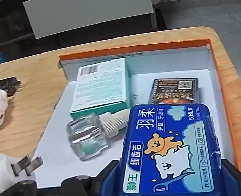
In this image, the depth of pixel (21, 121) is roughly 14.0 inches.
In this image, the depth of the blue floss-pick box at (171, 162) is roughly 4.8 inches.
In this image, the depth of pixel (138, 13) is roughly 43.9 inches.
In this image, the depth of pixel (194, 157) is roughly 4.8 inches.
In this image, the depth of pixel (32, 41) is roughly 62.0 inches.
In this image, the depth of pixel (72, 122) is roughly 11.1 inches.
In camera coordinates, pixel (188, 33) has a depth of 17.8 inches.
